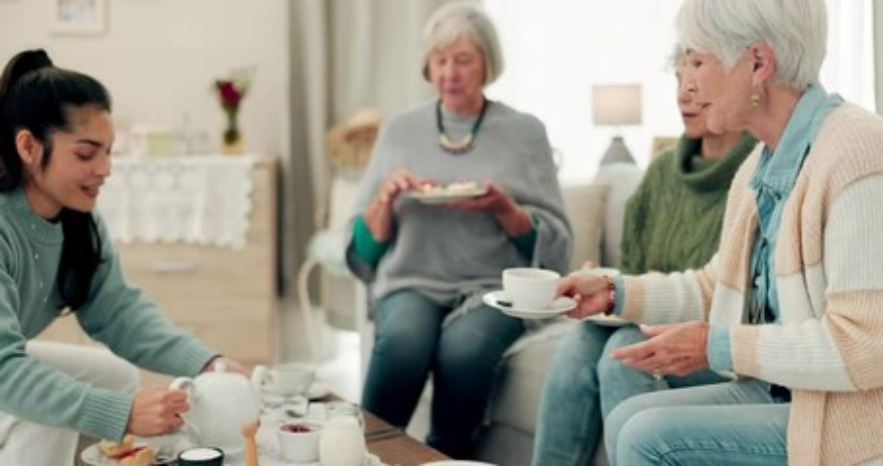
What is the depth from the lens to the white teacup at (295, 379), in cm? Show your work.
Edge pixels: (270, 379), (314, 379)
True size parallel to the image plane ≈ 8.5 cm
Apparent size = 314 - 270 = 44 px
Focal length ≈ 1030 px
Distance = focal length · true size / apparent size = 1030 · 8.5 / 44 = 199.0 cm
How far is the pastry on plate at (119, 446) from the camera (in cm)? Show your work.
Edge pixels: (98, 447), (135, 439)
True size parallel to the image plane ≈ 6.0 cm
Apparent size = √((135 - 98)² + (447 - 439)²) = 38 px
Distance = focal length · true size / apparent size = 1030 · 6.0 / 38 = 162.6 cm
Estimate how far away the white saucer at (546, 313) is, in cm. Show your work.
Edge pixels: (481, 298), (575, 307)
True size parallel to the image plane ≈ 16.5 cm
Apparent size = √((575 - 481)² + (307 - 298)²) = 94 px
Distance = focal length · true size / apparent size = 1030 · 16.5 / 94 = 180.8 cm
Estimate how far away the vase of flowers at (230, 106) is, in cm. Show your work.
Edge pixels: (237, 68), (225, 153)
True size parallel to the image plane ≈ 34.1 cm
Apparent size = √((237 - 225)² + (153 - 68)²) = 86 px
Distance = focal length · true size / apparent size = 1030 · 34.1 / 86 = 408.4 cm
